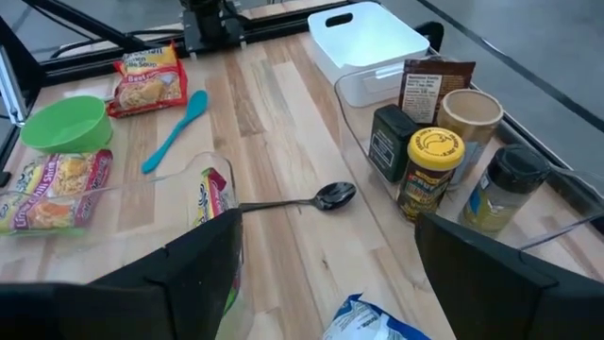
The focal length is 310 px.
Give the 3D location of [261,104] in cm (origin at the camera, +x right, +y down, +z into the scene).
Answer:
(-6.9, -11.5, 53.0)

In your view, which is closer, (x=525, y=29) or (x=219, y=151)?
(x=219, y=151)

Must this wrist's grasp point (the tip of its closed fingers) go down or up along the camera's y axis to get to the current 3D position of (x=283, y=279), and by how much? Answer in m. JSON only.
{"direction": "down", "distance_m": 0.098}

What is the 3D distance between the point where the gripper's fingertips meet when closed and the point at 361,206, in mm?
284

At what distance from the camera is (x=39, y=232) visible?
36.9cm

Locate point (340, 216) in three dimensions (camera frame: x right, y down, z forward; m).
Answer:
(0.047, 0.056, 0.376)

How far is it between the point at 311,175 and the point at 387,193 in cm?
10.3

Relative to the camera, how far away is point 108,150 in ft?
1.490

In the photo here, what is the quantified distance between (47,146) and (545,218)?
0.655 m

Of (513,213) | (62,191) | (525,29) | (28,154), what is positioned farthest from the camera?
(525,29)

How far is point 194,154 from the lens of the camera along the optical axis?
0.464 metres

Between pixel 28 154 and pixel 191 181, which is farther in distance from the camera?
pixel 28 154

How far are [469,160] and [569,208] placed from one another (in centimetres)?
14.9

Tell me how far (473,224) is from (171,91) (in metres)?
0.497

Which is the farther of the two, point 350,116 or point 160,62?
point 160,62

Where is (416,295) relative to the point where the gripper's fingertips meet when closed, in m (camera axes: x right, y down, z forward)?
(0.107, 0.108, 0.202)

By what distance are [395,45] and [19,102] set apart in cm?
68.4

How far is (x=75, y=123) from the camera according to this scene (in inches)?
19.93

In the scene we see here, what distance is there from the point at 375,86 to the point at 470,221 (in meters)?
0.242

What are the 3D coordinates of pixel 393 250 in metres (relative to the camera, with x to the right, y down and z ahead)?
(0.103, 0.090, 0.344)

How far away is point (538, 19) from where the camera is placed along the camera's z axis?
2459 millimetres

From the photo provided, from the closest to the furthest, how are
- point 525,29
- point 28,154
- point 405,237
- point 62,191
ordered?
point 405,237 < point 62,191 < point 28,154 < point 525,29

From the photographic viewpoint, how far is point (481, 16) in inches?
100.73

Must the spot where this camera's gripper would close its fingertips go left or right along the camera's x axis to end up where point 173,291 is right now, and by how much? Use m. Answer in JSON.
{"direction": "left", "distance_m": 0.036}

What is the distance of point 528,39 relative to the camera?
228.7 centimetres

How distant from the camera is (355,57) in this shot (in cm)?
60.4

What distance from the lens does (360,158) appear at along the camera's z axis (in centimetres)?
43.6
